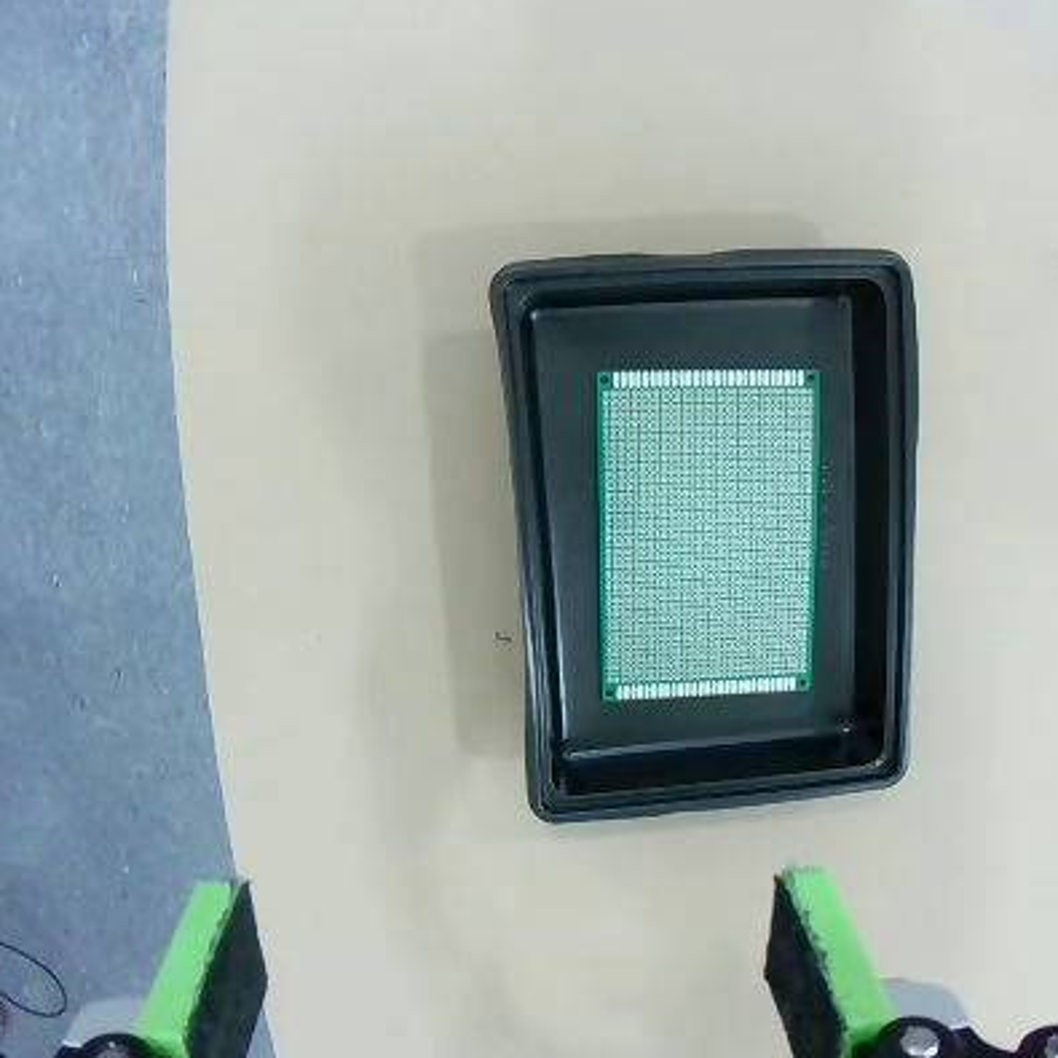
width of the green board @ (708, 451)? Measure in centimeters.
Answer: 7.9 cm
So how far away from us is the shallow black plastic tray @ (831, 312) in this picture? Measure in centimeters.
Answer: 31.5 cm
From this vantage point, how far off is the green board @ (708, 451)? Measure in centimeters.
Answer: 33.0 cm
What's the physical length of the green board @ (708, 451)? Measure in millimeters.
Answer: 118 mm
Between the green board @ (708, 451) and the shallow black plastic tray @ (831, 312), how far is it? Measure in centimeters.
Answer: 6.7 cm
